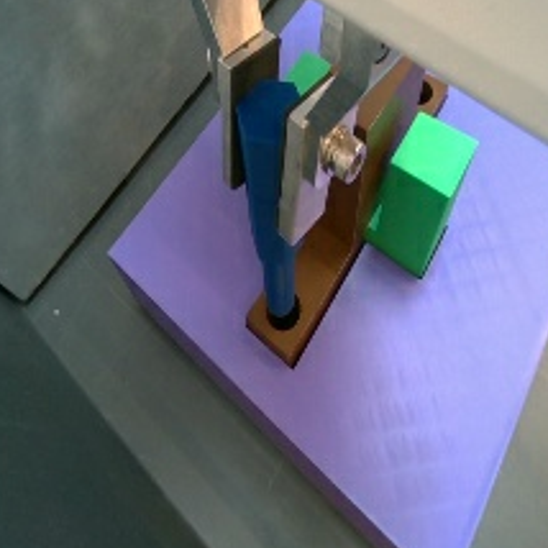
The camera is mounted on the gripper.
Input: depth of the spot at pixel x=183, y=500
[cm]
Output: 24.5 cm
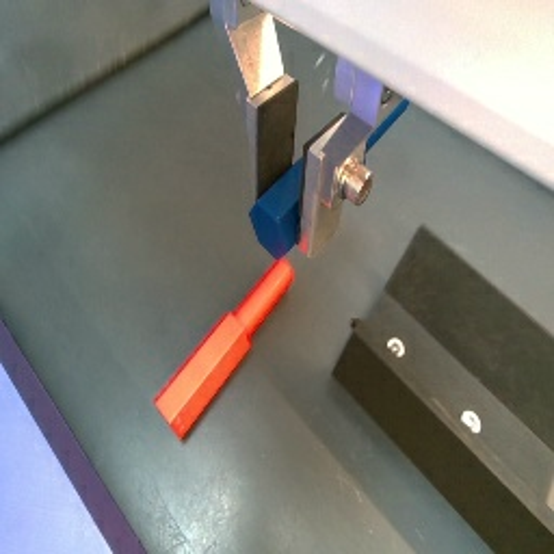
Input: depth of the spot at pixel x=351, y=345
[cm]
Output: 17.6 cm
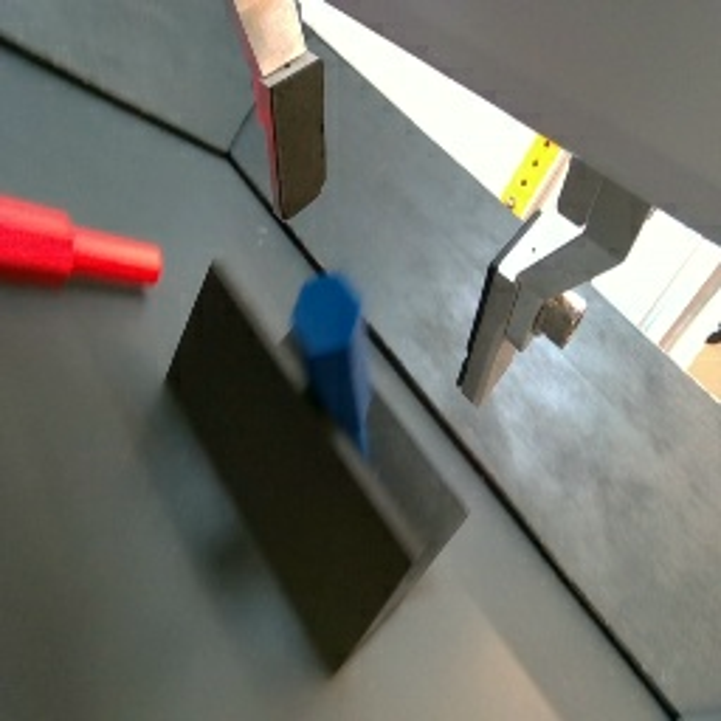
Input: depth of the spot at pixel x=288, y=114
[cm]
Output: 13.9 cm
